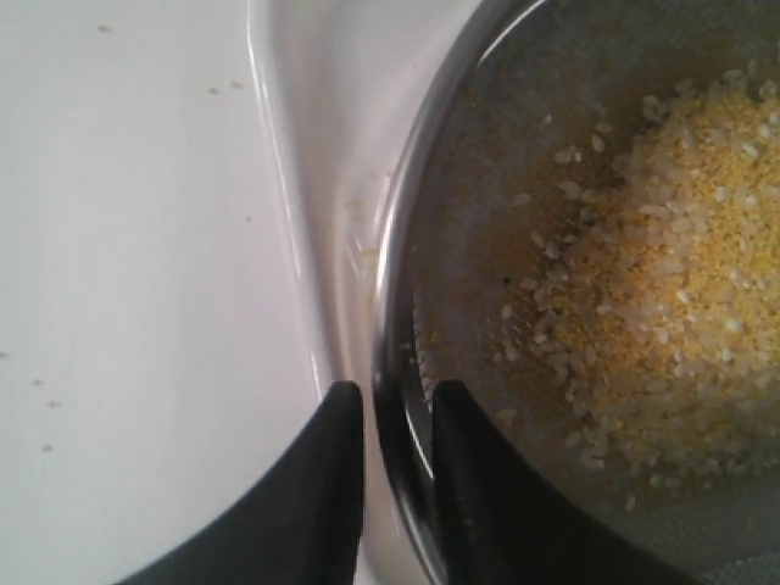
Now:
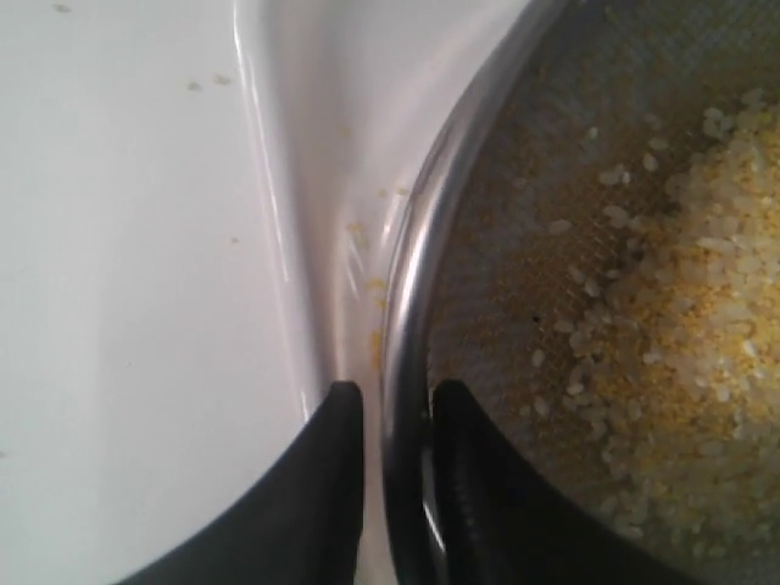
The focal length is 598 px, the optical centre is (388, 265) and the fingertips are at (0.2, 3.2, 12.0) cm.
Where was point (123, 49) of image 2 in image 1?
[154, 61]
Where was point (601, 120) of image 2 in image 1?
[556, 108]
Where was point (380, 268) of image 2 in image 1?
[374, 239]
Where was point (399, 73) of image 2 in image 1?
[385, 72]
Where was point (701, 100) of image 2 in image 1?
[640, 90]
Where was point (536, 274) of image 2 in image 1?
[505, 241]
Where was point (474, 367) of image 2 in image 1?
[454, 321]
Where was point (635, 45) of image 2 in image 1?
[584, 45]
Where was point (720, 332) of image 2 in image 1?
[660, 283]
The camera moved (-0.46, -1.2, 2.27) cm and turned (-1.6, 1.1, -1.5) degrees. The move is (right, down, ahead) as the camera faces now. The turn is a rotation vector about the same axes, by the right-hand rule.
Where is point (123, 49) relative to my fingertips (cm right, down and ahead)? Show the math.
Match in image 1: (154, 61)
Lens distortion: small
With the camera's turn undone = (154, 61) rotated by (1.6, -1.1, 1.5) degrees = (144, 34)
Parallax in x = 144 − 123 = 21 px
Pixels from centre = 144 − 388 = -244 px
Depth = (focal length × move right − pixels from centre × move ahead) / parallax = (598 × (-0.46) − (-244) × 2.27) / 21 = (-275.08 − (-553.88)) / 21 = 278.8 / 21 = 13.3 cm
Right of the camera = (x − centre x) × depth / focal length = (123 − 388) × 13.3 / 598 = -5.9 cm
Down from the camera = (y − centre y) × depth / focal length = (49 − 265) × 13.3 / 598 = -4.8 cm
Offset = (right, down, depth) − fingertips = (-5.9, -4.8, 13.3) − (0.2, 3.2, 12.0) = (-6.1, -8.0, 1.3) cm
Would closing now pinch that exact spot? no
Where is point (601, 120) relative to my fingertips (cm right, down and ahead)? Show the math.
Match in image 1: (556, 108)
Lens distortion: small
With the camera's turn undone = (556, 108) rotated by (1.6, -1.1, 1.5) degrees = (549, 95)
Parallax in x = 549 − 601 = -52 px
Pixels from centre = 549 − 388 = 161 px
Depth = (focal length × move right − pixels from centre × move ahead) / parallax = (598 × (-0.46) − 161 × 2.27) / (-52) = (-275.08 − 365.47) / (-52) = -640.55 / (-52) = 12.3 cm
Right of the camera = (x − centre x) × depth / focal length = (601 − 388) × 12.3 / 598 = 4.4 cm
Down from the camera = (y − centre y) × depth / focal length = (120 − 265) × 12.3 / 598 = -3.0 cm
Offset = (right, down, depth) − fingertips = (4.4, -3.0, 12.3) − (0.2, 3.2, 12.0) = (4.2, -6.2, 0.3) cm
Would closing now pinch that exact spot? no
